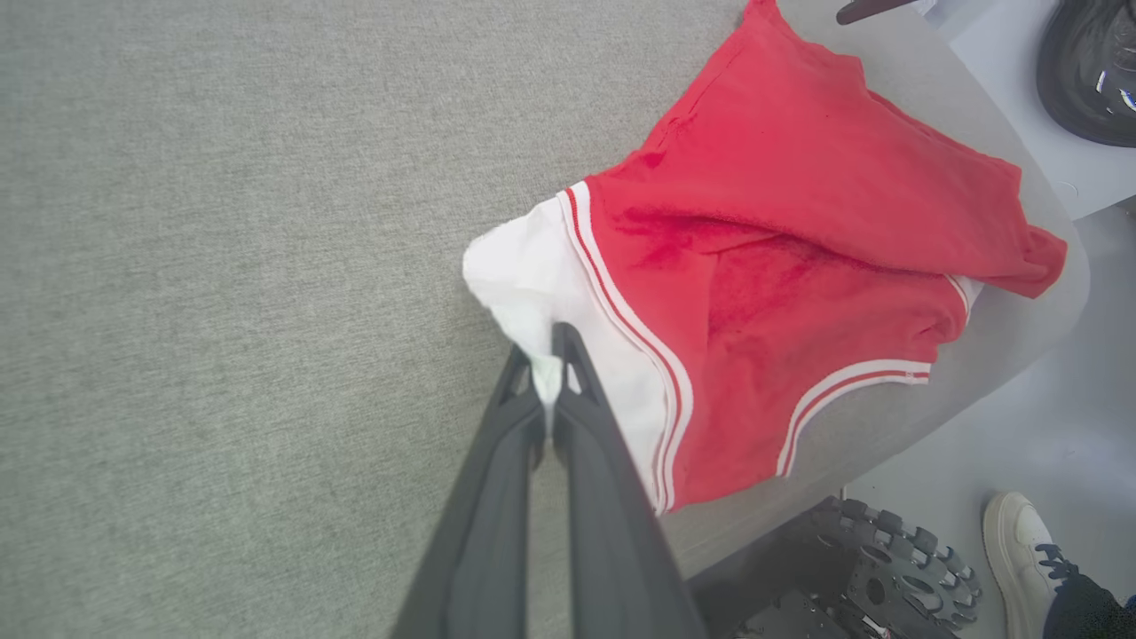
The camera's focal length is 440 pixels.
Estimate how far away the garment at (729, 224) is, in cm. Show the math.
Real span ≈ 20.1 cm
Edge pixels: (650, 133), (868, 384)
Span in the image = √((868 - 650)² + (384 - 133)²) = 332 px
Distance = focal length × real span / span in the image = 440 × 20.1 / 332 = 26.6 cm
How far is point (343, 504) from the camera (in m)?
0.164
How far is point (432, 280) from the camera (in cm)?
19.6
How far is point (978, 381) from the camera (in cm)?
32.0
